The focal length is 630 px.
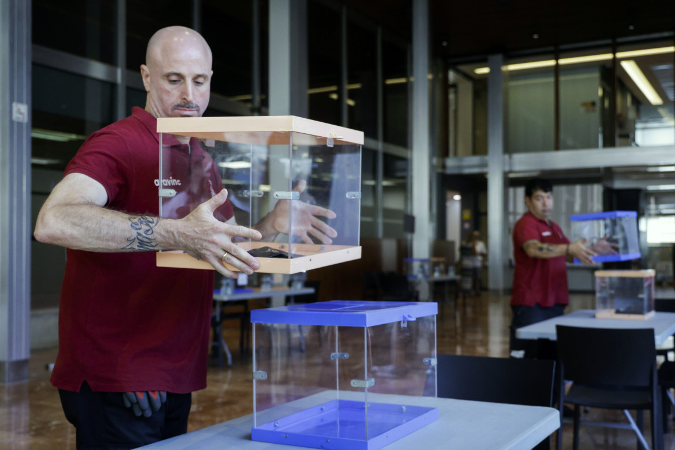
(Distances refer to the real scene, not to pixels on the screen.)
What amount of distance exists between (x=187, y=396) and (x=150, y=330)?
10.5 inches

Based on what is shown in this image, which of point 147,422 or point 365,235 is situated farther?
point 365,235

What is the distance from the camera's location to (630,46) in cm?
1464

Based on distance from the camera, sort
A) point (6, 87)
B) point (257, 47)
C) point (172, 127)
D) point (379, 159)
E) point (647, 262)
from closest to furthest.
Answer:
1. point (172, 127)
2. point (6, 87)
3. point (257, 47)
4. point (379, 159)
5. point (647, 262)

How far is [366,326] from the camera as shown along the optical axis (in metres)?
1.28

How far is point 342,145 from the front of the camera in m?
1.57

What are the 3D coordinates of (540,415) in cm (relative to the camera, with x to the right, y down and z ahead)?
(50, 47, 157)

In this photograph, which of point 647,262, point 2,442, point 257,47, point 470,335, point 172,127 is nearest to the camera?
point 172,127

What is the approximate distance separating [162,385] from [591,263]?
3375mm

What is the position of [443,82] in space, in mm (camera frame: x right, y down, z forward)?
(2757, -3718, 16531)

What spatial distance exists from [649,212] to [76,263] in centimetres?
1864

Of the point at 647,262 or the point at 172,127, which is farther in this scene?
the point at 647,262

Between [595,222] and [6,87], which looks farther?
[6,87]

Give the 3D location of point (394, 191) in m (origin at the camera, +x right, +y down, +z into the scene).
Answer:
(1.25, -0.74, 13.84)

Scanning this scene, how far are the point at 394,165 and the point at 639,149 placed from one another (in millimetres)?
5300

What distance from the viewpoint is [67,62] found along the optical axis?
7582mm

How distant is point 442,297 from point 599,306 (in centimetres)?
840

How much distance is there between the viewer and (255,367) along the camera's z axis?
1433 mm

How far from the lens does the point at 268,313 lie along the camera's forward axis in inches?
55.5

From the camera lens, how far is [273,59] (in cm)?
838

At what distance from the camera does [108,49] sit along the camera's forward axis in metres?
8.16

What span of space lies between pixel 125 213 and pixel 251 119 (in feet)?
1.10

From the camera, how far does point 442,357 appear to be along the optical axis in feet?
7.35
